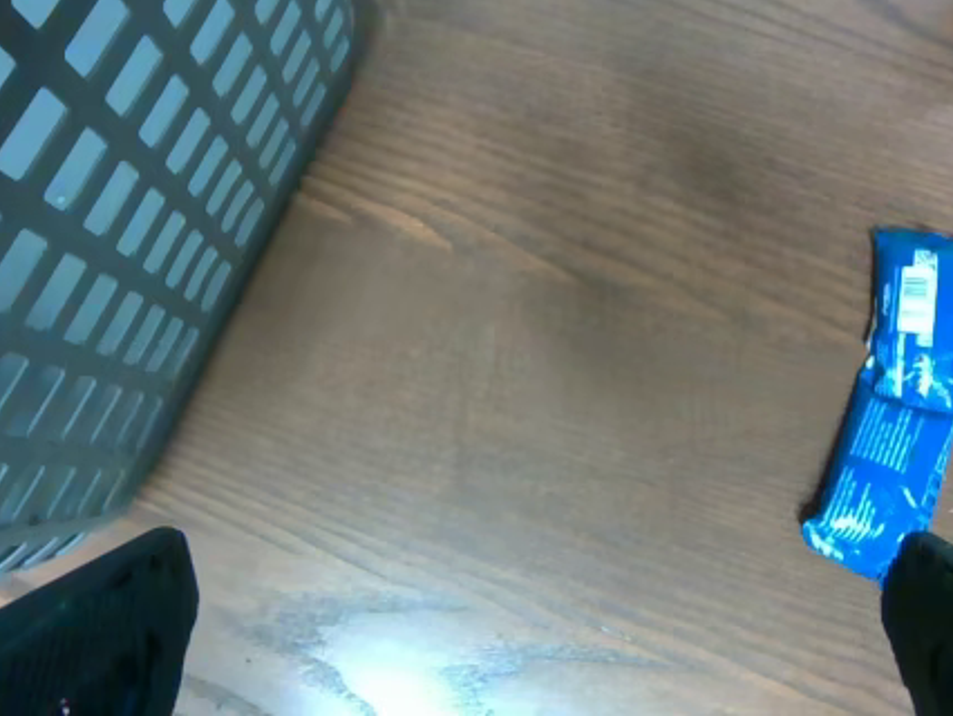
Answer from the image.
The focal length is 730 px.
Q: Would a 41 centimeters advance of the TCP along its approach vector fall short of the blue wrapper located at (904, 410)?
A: No
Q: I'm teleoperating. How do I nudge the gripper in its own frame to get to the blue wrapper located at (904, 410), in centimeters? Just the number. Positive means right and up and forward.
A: (19.2, -13.8, 24.5)
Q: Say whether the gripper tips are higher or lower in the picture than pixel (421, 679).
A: Higher
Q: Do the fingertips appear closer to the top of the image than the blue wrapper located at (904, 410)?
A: No
